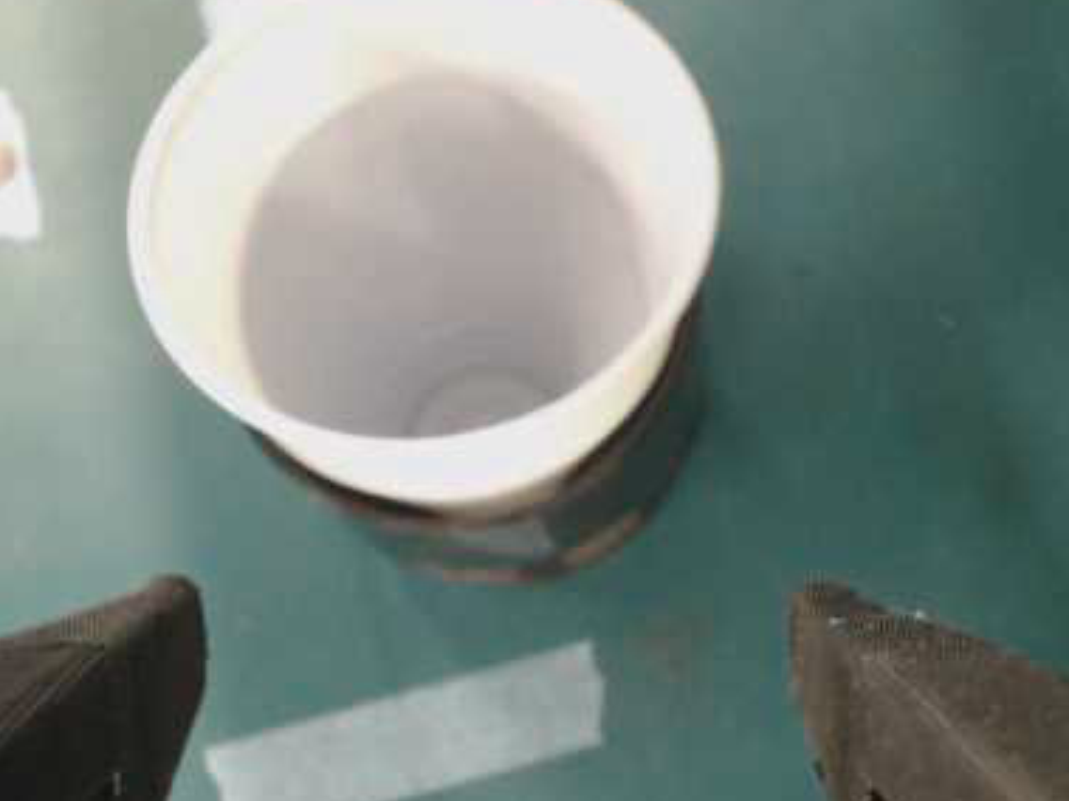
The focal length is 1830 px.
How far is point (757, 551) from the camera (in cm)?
31.5
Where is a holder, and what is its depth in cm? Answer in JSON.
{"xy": [534, 514], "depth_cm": 26.3}
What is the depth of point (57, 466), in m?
0.334
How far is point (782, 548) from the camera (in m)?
0.315
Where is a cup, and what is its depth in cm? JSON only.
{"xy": [435, 207], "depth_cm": 28.9}
